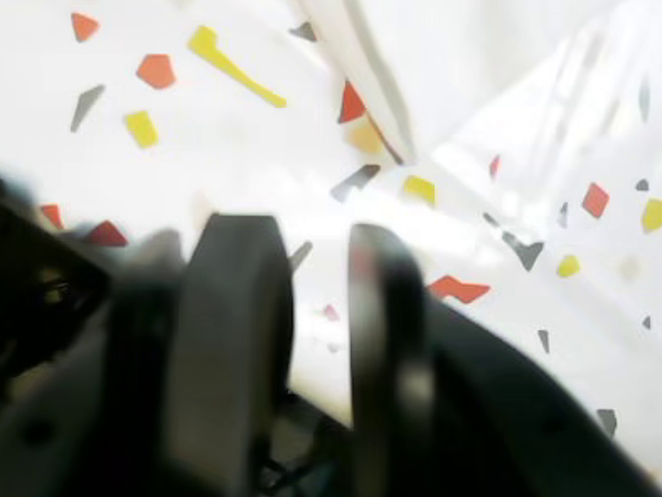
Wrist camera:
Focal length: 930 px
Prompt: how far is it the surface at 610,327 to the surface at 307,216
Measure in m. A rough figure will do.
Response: Around 0.11 metres.

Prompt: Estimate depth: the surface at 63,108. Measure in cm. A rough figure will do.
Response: It's roughly 21 centimetres from the lens.

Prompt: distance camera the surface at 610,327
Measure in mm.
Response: I'd estimate 295 millimetres.

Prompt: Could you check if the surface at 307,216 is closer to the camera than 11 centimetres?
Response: nope

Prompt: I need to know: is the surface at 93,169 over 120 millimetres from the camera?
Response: yep

